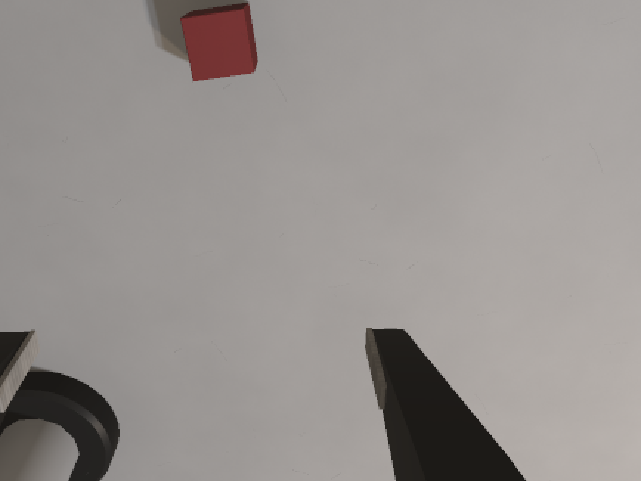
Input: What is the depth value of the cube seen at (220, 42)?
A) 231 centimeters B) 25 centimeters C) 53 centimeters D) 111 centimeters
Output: B
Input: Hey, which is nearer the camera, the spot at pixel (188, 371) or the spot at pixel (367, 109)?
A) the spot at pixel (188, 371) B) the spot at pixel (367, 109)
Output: B
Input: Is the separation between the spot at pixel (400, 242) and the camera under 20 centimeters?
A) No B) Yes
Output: A
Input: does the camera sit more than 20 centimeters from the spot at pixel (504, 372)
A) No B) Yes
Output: B
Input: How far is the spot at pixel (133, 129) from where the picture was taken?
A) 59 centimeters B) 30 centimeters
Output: B
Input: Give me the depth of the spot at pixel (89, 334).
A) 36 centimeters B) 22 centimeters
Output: A
